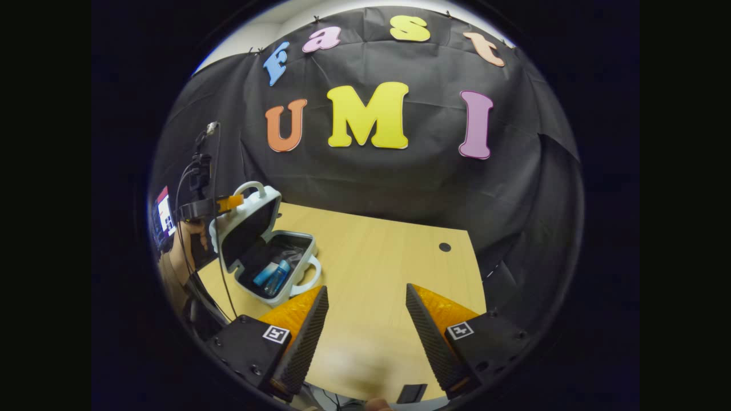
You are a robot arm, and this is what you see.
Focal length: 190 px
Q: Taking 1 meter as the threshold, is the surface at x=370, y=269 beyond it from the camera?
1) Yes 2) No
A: 2
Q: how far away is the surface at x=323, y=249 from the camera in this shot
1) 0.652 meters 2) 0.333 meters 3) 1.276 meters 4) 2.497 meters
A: 1
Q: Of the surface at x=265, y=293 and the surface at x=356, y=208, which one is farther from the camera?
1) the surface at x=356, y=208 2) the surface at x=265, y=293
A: 1
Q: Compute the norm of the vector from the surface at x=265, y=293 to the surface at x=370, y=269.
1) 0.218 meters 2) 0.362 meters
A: 2
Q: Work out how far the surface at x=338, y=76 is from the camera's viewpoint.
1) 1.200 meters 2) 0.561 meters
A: 2
